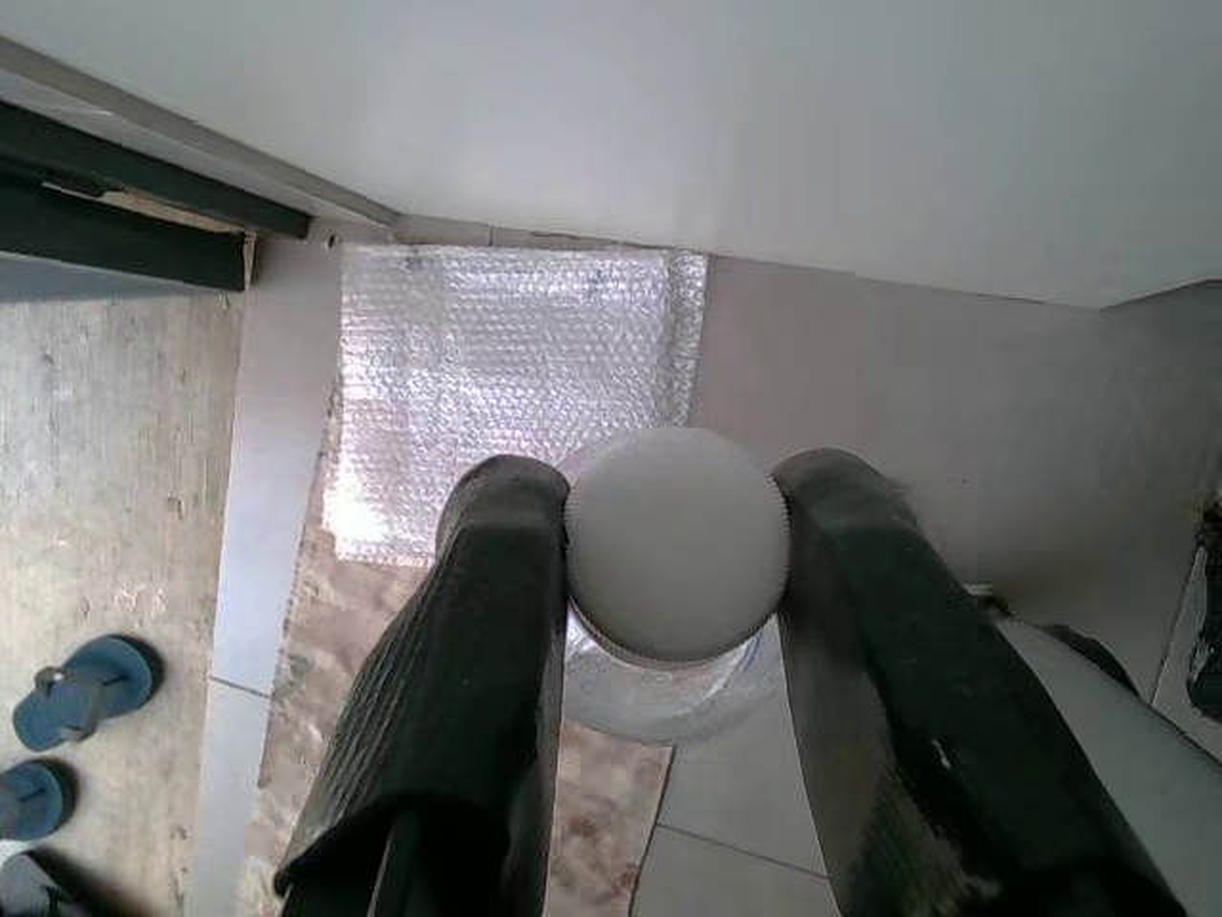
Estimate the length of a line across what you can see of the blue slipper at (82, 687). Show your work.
Physical span ≈ 8.0 cm
Opposite edges: (67, 661), (101, 721)
Apparent span = √((101 − 67)² + (721 − 661)²) = 69 px
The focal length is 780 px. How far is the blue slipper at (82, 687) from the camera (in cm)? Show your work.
Distance from the camera = focal length × physical span / apparent span = 780 × 8.0 / 69 = 90.4 cm
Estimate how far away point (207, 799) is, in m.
0.824
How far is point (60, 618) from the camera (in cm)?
90.8
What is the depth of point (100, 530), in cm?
87.9
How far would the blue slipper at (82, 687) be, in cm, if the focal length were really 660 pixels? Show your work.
Distance from the camera = focal length × physical span / apparent span = 660 × 8.0 / 69 = 76.5 cm
